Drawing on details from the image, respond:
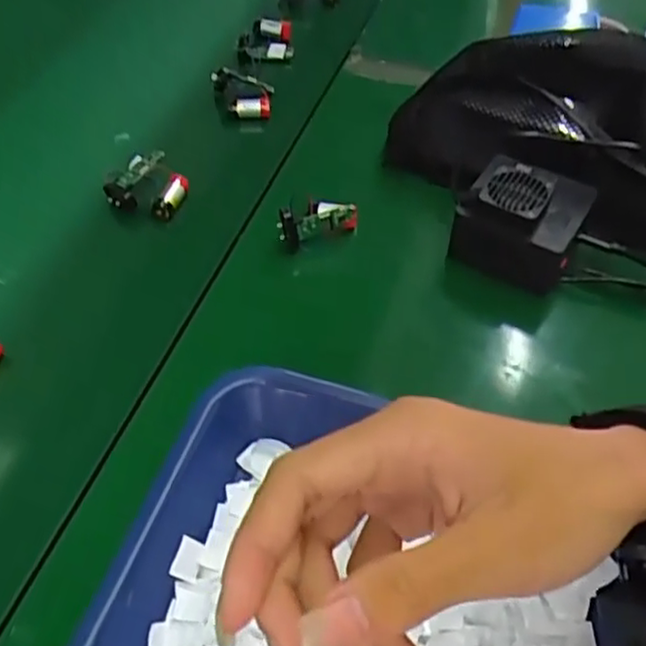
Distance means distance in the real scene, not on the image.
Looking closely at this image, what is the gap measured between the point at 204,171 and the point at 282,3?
0.649 ft

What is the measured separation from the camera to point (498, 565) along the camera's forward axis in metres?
0.193

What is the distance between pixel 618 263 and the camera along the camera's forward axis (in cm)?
45.7

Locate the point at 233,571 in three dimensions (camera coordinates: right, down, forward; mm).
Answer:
(-25, 71, 191)

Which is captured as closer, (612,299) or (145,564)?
(145,564)

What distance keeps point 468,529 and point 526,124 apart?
1.264 ft

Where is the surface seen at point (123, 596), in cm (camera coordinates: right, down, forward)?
(-9.3, 12.8, 31.6)

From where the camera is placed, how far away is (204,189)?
25.68 inches

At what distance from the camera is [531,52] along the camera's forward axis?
50.4 cm

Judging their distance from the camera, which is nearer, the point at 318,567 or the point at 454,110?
the point at 318,567

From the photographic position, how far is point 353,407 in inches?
14.80

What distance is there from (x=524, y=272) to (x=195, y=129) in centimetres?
32.8

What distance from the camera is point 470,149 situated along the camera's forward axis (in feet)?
1.638

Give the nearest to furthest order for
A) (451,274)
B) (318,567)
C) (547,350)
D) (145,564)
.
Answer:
(318,567), (145,564), (547,350), (451,274)

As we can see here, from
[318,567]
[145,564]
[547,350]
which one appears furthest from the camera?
[547,350]

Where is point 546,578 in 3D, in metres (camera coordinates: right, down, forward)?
(0.065, 0.075, 0.197)

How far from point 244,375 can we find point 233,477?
0.058 metres

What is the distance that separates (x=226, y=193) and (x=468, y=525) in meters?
0.514

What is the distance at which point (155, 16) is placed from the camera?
0.605 meters

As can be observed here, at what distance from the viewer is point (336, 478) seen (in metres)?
0.200

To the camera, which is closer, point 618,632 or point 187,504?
point 618,632

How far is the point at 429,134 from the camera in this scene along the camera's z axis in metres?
0.507

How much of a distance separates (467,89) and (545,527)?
394 mm
